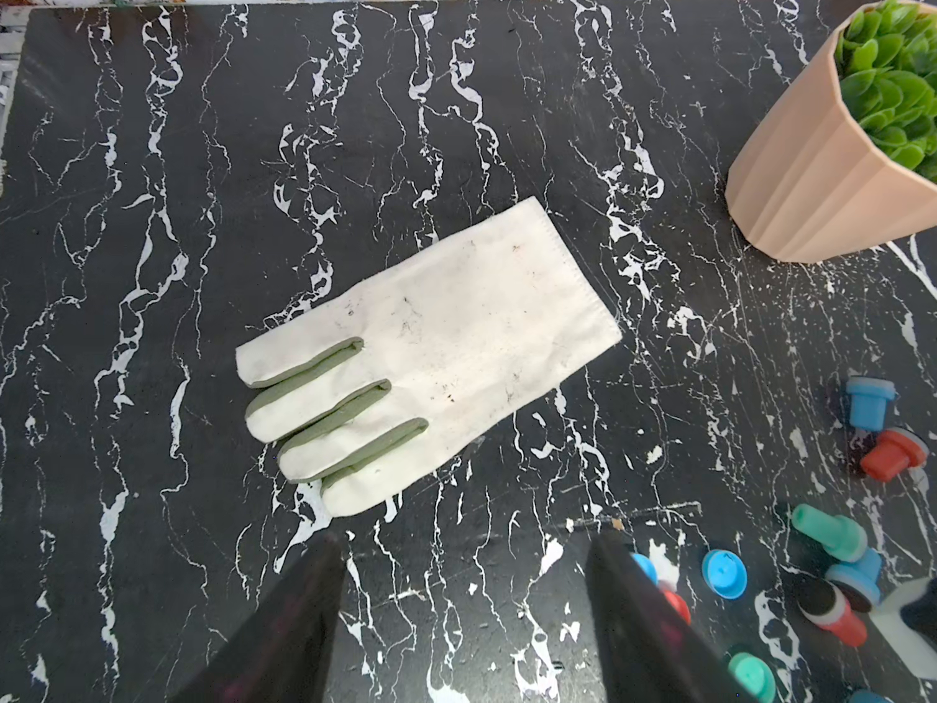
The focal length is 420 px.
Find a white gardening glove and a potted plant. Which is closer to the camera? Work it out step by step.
White gardening glove: pixel (459, 334), depth: about 30.3 cm
Potted plant: pixel (836, 183), depth: about 25.8 cm
Comparison: 25.8 < 30.3
Answer: potted plant
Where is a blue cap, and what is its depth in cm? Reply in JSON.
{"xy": [724, 572], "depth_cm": 27.7}
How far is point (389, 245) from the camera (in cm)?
32.8
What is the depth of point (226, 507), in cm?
26.9
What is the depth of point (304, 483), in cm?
27.6
